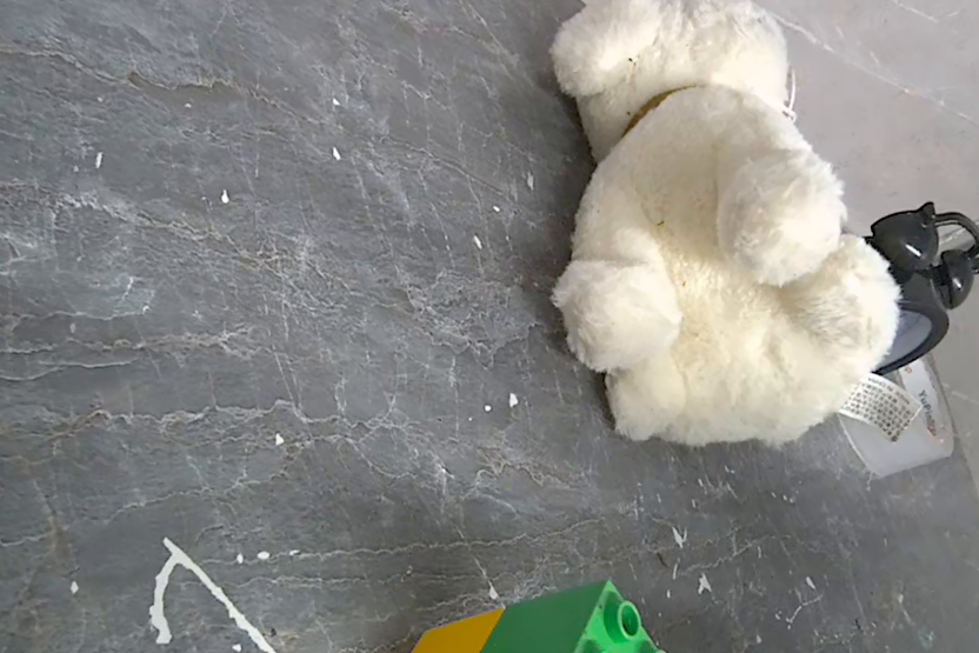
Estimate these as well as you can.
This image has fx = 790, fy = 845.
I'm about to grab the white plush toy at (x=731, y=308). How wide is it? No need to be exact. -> Somewhere near 4in.
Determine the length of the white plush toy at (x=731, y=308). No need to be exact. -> It's 9in long.
